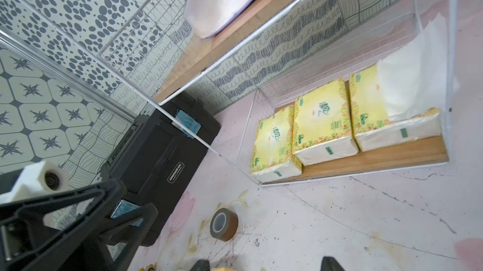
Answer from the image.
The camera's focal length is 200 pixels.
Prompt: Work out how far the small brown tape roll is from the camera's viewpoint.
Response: roughly 40.4 cm

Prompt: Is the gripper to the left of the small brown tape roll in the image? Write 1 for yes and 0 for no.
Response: 0

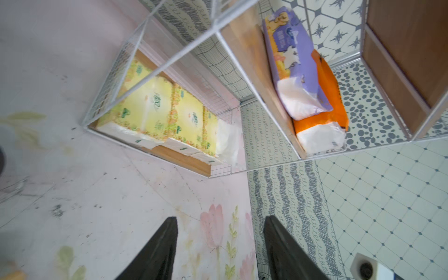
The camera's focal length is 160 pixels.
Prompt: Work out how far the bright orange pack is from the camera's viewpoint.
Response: roughly 23.7 cm

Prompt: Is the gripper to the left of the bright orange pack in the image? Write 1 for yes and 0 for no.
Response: 1

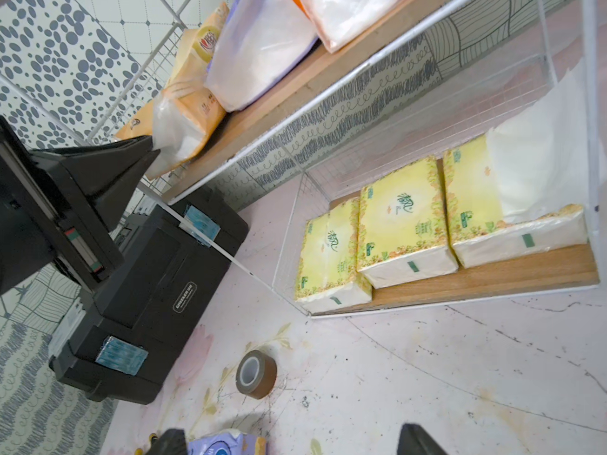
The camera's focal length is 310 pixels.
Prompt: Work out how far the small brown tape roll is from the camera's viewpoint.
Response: roughly 42.4 cm

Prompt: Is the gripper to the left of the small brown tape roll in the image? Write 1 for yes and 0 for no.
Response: 0

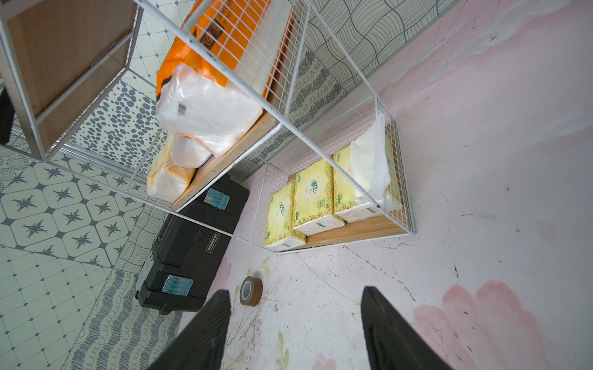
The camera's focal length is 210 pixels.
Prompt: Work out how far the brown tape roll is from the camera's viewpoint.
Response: roughly 46.9 cm

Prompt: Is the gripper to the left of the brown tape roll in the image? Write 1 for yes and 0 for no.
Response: 0

